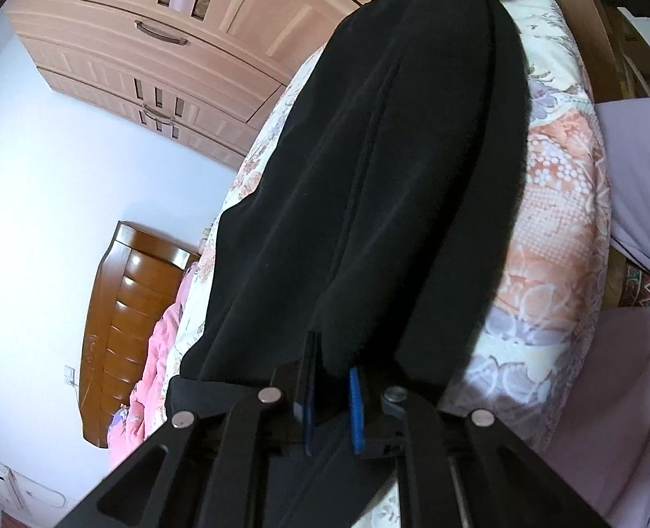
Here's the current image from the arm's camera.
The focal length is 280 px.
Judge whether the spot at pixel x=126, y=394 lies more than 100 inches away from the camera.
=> No.
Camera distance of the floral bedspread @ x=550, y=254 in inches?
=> 3.0
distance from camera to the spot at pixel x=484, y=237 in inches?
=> 3.8
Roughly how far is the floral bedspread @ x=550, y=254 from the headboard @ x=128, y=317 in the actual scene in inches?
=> 74.4
